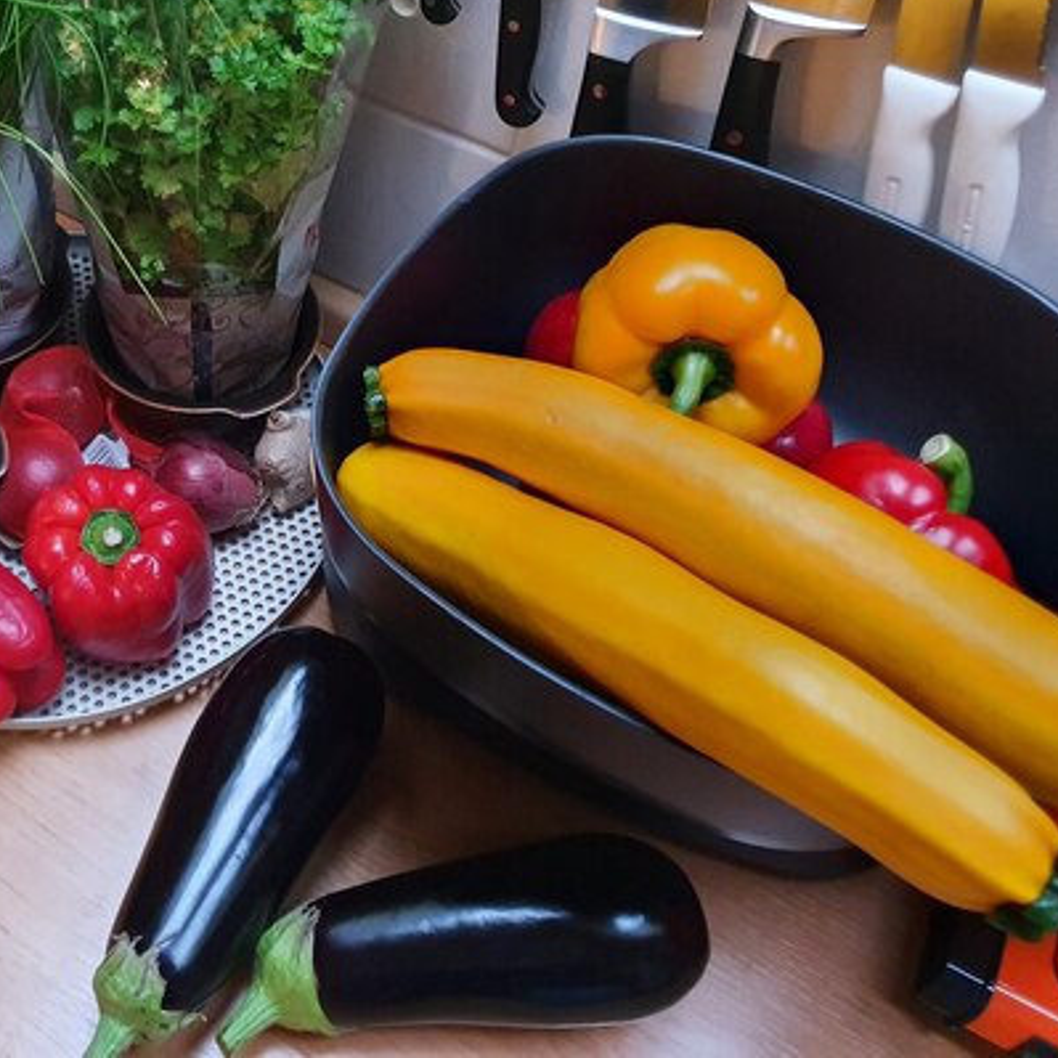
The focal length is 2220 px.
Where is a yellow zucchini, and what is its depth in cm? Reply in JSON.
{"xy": [719, 682], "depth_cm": 84.2}
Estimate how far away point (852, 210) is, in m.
0.954
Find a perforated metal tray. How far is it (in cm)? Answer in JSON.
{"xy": [123, 688], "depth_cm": 102.3}
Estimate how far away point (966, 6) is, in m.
0.882
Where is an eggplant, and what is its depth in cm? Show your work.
Location: (483, 945)
Edges: (245, 993), (701, 913)
Apparent size = √((701 - 245)² + (993 - 913)²) = 463 px
Real size ≈ 18.9 cm
Depth = focal length × real size / apparent size = 2220 × 18.9 / 463 = 90.6 cm
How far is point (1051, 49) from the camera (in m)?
0.882
